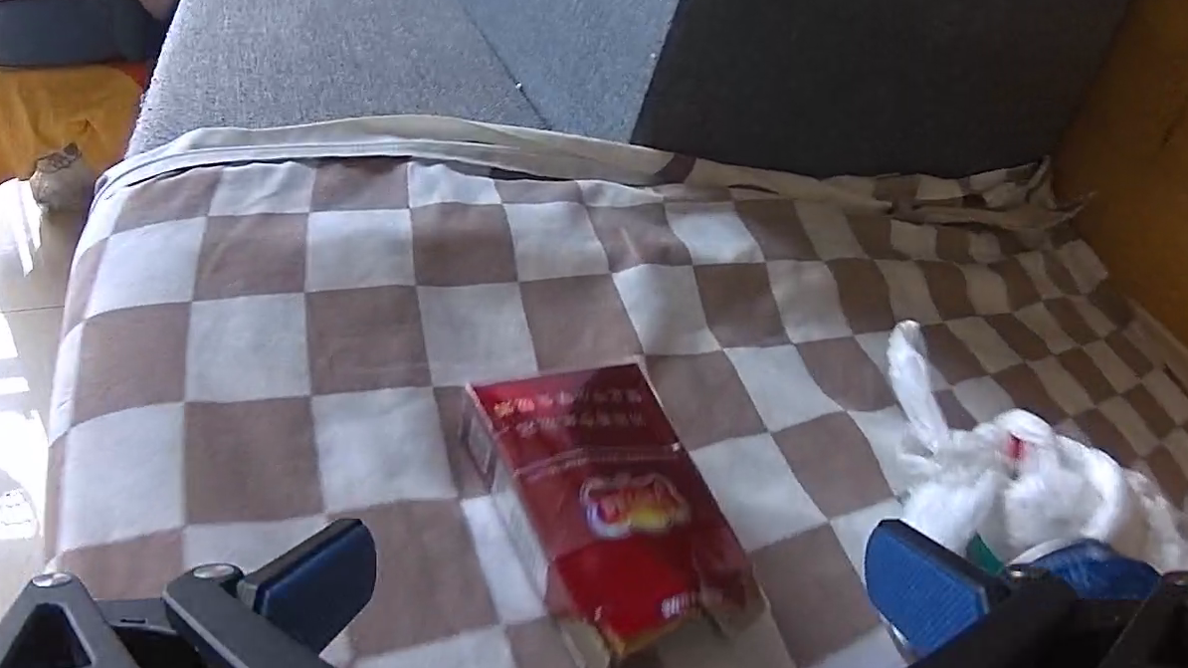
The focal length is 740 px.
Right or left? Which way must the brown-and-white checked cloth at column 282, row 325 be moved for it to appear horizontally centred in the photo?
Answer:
Right
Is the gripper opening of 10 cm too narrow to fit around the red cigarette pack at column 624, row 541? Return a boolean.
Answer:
False
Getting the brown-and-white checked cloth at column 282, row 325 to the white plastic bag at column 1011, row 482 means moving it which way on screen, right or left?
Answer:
Right
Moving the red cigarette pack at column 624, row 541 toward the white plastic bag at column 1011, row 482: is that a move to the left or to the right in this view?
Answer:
Right
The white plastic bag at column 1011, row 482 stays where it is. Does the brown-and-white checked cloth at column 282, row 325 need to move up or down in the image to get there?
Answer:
Down
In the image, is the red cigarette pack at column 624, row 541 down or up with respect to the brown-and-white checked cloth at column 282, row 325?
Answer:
Down
